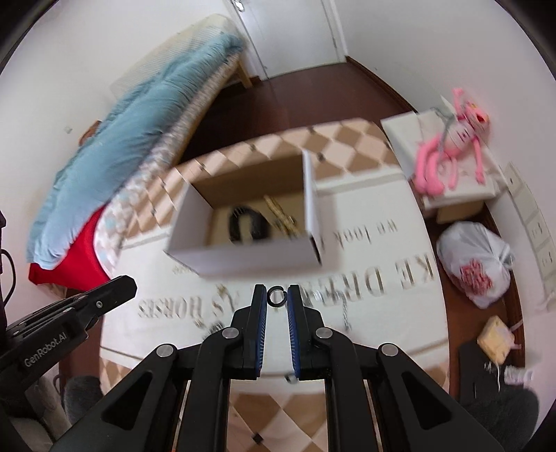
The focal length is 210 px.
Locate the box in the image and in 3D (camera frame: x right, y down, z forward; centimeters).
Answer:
(250,253), at (-2.7, 1.8, 22.4)

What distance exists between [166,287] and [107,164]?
43.5 centimetres

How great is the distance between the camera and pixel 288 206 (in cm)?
29.9

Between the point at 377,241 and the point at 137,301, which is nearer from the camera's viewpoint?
the point at 377,241

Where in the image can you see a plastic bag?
(476, 264)

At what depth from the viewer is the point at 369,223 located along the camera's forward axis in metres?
0.249

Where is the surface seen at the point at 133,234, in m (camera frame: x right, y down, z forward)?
(-0.322, -0.005, 0.407)

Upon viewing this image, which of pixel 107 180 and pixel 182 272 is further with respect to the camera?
pixel 107 180

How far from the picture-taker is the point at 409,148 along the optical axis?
58.0 cm

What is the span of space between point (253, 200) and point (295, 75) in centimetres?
204.5

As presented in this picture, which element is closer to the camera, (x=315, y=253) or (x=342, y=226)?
(x=315, y=253)

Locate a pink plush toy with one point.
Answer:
(448, 146)

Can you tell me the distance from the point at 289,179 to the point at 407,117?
2.326 ft

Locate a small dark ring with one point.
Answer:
(277, 297)

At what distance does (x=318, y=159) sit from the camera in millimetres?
330

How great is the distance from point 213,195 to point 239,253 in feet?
0.458

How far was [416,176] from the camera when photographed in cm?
51.7

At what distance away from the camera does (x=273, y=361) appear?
20.5 centimetres

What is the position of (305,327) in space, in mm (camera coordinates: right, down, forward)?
(12, 37, 82)

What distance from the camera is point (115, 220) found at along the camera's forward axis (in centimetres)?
44.7

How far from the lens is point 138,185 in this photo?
0.518 metres

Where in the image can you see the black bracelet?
(243, 222)
